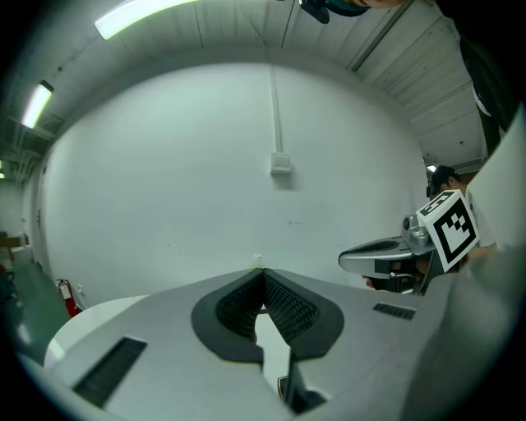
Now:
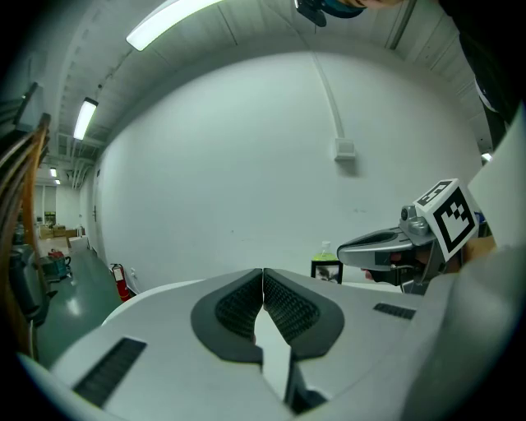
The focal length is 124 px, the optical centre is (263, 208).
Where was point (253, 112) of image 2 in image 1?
[198, 121]
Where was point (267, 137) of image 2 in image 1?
[207, 148]
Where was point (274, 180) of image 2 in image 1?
[209, 192]
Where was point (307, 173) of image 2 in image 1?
[242, 187]
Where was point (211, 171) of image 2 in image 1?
[150, 180]
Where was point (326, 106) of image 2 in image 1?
[270, 120]
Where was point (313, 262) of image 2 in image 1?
hidden
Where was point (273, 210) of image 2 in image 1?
[207, 222]
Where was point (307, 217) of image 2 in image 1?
[241, 230]
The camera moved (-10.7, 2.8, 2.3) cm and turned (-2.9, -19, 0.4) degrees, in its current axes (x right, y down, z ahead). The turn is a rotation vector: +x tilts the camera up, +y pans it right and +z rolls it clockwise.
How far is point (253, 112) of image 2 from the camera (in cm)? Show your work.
In image 1: (198, 121)
Lens distortion: too large to triangulate
Estimated depth ~ 57.3 cm
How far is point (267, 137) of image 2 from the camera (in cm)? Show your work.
In image 1: (207, 148)
Lens distortion: too large to triangulate
Estimated depth ~ 55.8 cm
